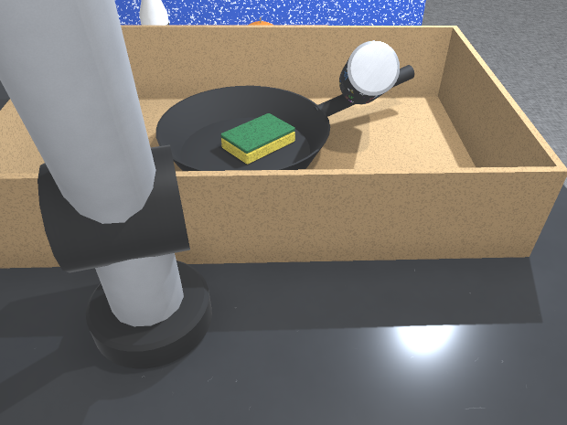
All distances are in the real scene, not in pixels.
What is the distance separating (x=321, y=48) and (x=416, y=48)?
0.154 m

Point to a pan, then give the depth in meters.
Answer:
[240,106], 0.784 meters

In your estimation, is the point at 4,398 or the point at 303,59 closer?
the point at 4,398

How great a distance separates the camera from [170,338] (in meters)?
0.433

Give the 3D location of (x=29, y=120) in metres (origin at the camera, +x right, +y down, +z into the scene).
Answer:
(-0.138, -0.050, 0.275)

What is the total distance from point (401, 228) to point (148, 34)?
514 mm

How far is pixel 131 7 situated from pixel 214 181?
0.883 metres

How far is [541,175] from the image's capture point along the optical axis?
478 mm

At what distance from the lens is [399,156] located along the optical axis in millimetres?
708

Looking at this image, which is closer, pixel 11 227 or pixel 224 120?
pixel 11 227

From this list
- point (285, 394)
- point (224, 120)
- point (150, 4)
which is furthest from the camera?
point (150, 4)

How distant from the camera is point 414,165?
0.690 meters

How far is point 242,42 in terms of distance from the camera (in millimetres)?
789

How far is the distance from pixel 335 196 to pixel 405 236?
9.9 cm

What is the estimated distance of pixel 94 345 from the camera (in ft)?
1.539

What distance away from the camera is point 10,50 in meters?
0.233

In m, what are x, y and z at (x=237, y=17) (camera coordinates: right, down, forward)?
(-0.110, -0.469, 1.210)

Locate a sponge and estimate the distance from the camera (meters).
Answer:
[257,138], 0.694 meters

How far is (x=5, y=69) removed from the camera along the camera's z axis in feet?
0.802

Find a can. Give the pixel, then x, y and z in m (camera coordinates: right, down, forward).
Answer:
(369, 72), at (0.107, -0.174, 0.615)
